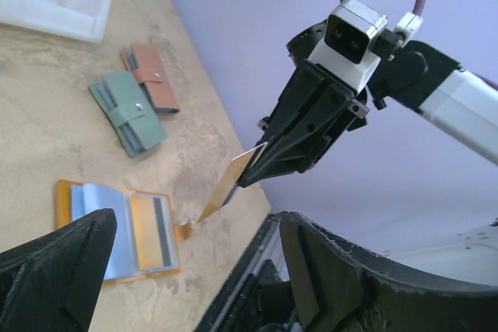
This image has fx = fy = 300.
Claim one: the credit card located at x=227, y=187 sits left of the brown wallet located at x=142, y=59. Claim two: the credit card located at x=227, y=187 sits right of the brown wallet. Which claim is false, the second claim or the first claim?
the first claim
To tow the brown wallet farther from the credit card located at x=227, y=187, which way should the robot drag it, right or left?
left
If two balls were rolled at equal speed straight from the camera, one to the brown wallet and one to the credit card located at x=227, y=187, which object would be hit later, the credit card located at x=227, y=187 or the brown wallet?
the brown wallet
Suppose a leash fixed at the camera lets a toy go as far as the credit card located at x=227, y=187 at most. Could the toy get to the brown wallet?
no
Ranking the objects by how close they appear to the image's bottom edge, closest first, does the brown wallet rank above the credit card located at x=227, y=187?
no
